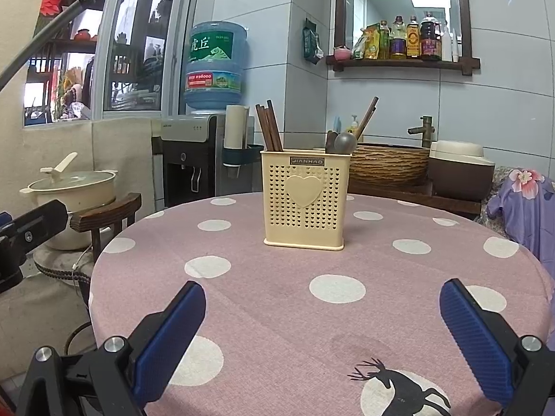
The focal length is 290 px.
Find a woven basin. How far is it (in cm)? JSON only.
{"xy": [380, 164], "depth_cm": 104.1}
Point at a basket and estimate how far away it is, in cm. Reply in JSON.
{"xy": [303, 184], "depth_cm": 45.6}
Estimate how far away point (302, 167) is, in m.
0.449
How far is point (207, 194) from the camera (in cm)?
109.8
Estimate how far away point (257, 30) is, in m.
1.176
